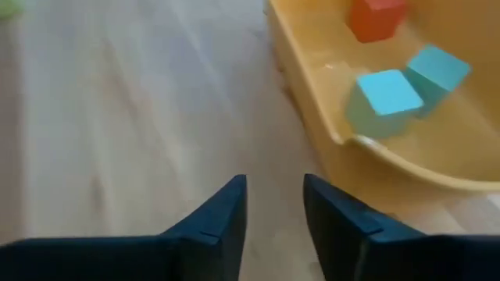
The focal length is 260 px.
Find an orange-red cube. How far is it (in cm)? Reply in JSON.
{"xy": [375, 18], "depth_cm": 20.2}
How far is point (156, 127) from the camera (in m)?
0.179
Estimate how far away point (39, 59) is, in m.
0.215
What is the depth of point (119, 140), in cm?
17.3
